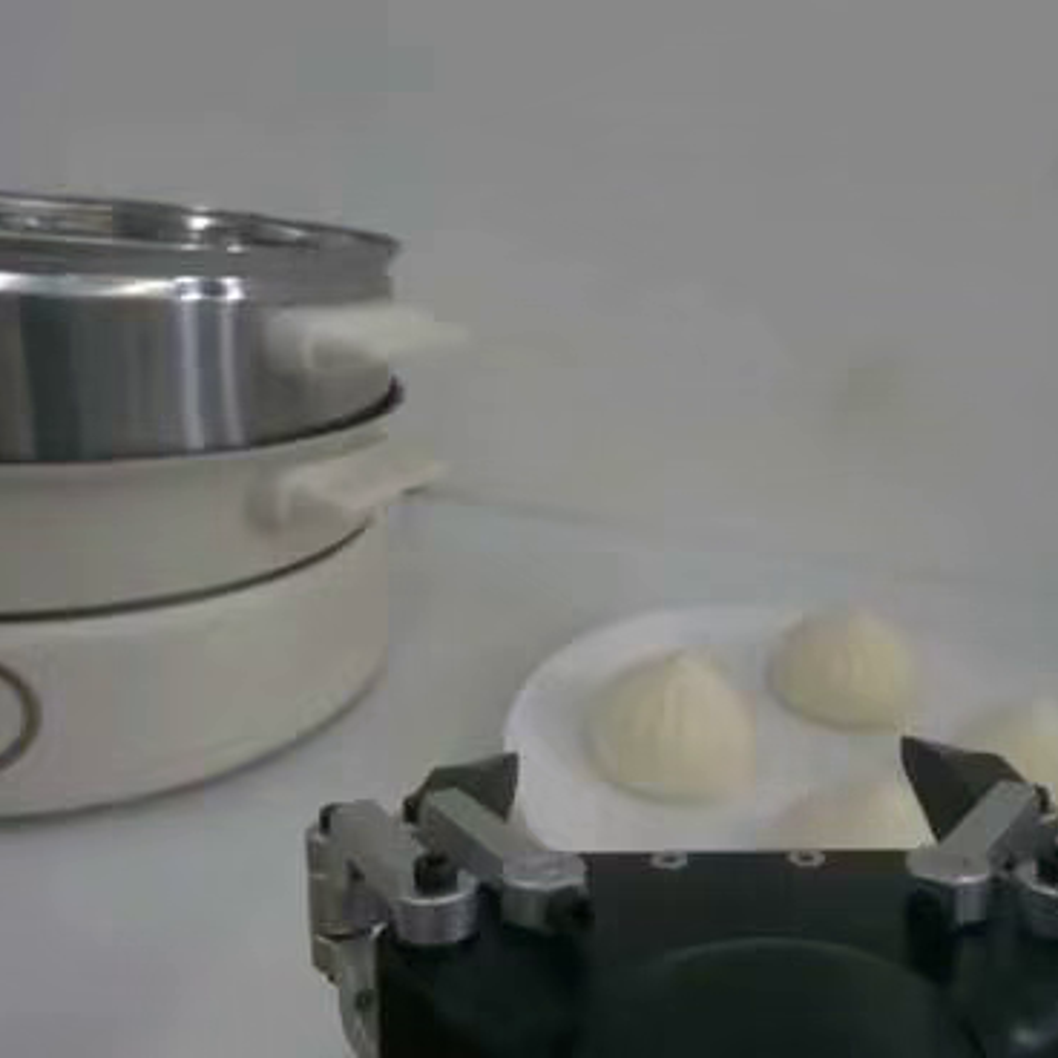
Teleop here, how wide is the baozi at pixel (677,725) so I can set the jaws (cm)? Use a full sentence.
The baozi at pixel (677,725) has a width of 7.9 centimetres.

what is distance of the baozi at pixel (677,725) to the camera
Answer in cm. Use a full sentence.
In this image, the depth of the baozi at pixel (677,725) is roughly 44.2 centimetres.

